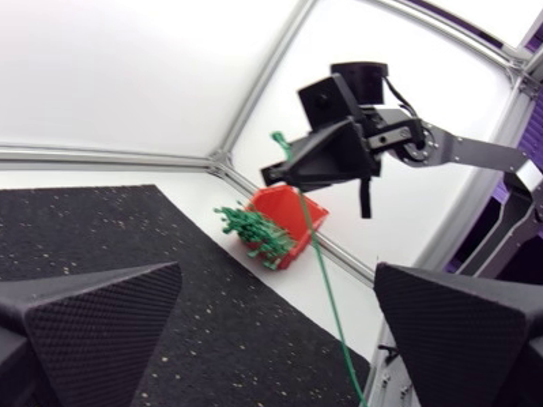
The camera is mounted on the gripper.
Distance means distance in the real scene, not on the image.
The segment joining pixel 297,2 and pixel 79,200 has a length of 34.3 inches.
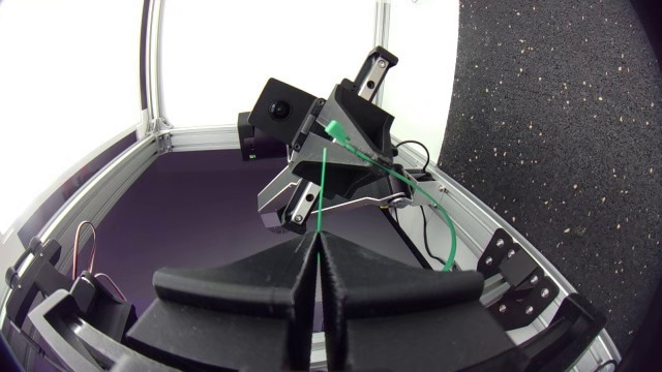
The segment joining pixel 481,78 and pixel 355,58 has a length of 18.6 inches.
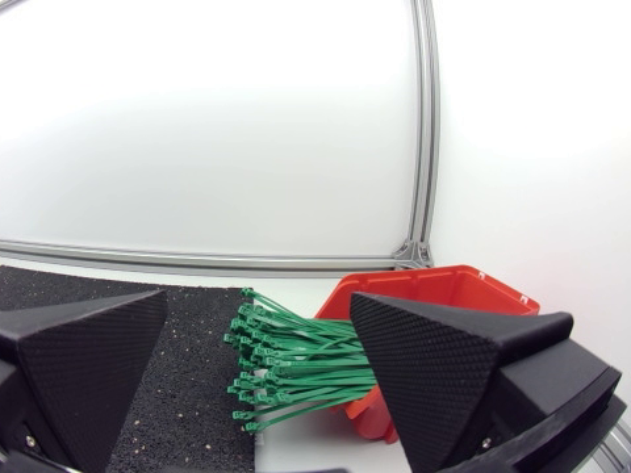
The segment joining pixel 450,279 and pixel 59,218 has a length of 31.6 inches.
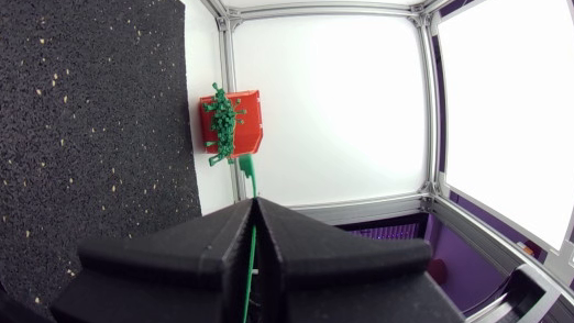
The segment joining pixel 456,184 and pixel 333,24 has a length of 28.2 inches.
